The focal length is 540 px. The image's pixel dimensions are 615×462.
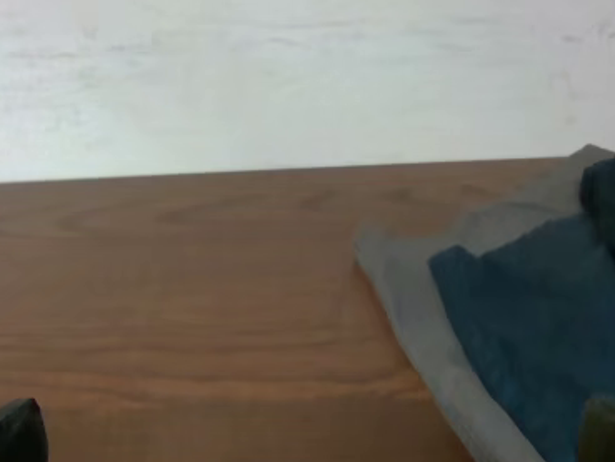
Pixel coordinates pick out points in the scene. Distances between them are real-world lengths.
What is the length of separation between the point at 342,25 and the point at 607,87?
29.2 cm

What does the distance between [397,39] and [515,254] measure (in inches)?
10.63

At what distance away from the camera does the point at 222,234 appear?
0.489 metres

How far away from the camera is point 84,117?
23.26 inches

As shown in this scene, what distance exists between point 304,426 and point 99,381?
0.443 ft

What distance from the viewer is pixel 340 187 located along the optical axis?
0.561 meters

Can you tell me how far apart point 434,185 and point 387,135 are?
0.087 metres

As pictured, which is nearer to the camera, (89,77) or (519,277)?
(519,277)

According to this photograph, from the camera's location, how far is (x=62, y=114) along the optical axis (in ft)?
1.931

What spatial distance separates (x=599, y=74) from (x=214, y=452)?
0.538 metres

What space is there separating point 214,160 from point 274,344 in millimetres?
313

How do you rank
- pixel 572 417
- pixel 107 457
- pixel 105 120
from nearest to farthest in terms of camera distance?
pixel 572 417
pixel 107 457
pixel 105 120

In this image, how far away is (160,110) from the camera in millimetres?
587

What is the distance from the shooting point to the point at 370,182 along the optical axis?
22.41 inches

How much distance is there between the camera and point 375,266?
0.423 metres

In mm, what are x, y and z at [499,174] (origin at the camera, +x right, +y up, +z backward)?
(202, 59, -569)

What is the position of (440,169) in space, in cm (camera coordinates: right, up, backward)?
(14.4, 6.6, -58.5)

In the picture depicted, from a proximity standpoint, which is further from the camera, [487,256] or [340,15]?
[340,15]

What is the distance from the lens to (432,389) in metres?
0.306

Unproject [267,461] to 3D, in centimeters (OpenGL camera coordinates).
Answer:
(-2.1, -12.0, -27.8)

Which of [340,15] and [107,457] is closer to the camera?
[107,457]

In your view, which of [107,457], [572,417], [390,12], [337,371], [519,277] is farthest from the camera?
[390,12]

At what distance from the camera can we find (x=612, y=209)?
373mm
